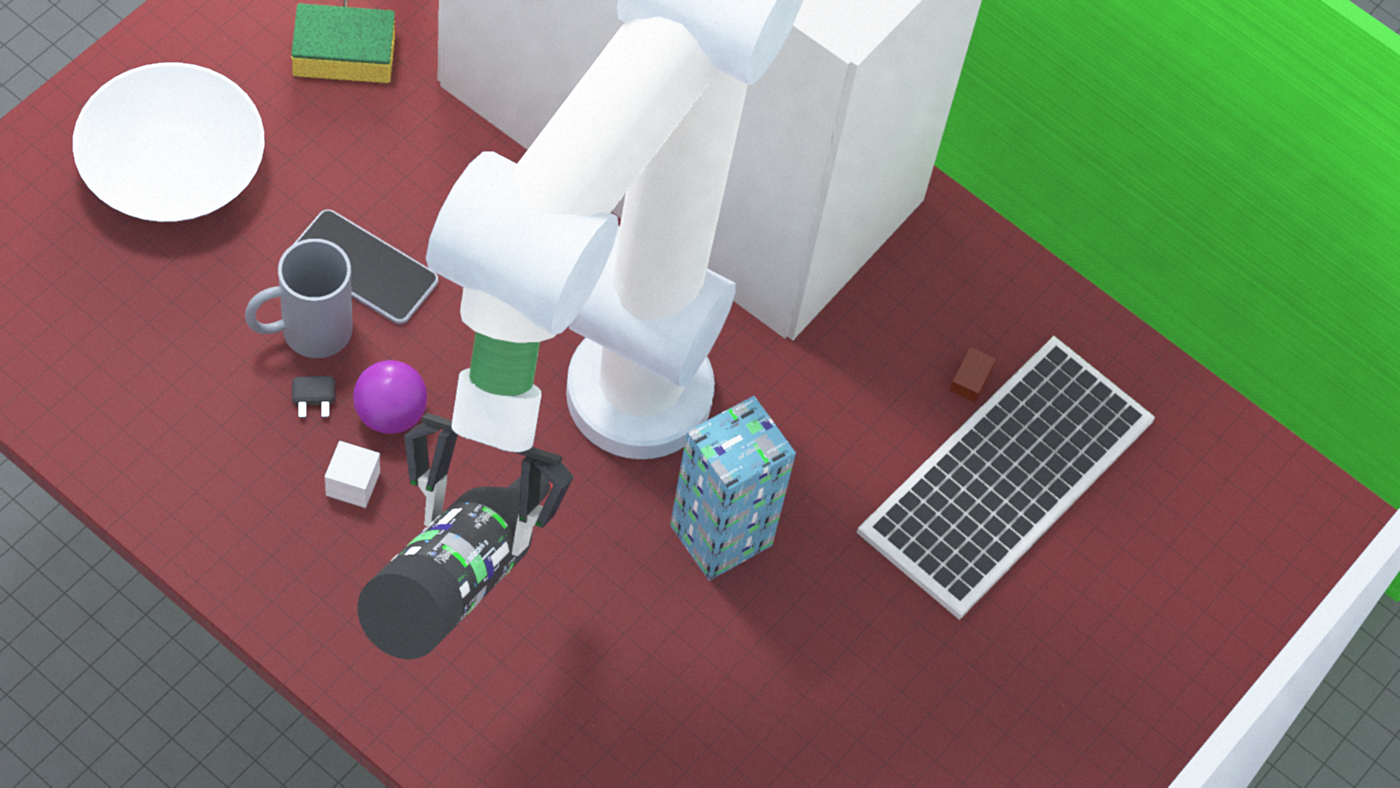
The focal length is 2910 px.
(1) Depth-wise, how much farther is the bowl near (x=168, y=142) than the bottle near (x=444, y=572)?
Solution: 0.57 m.
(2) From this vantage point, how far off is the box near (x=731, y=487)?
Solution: 2.59 m.
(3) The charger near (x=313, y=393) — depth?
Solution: 2.80 m.
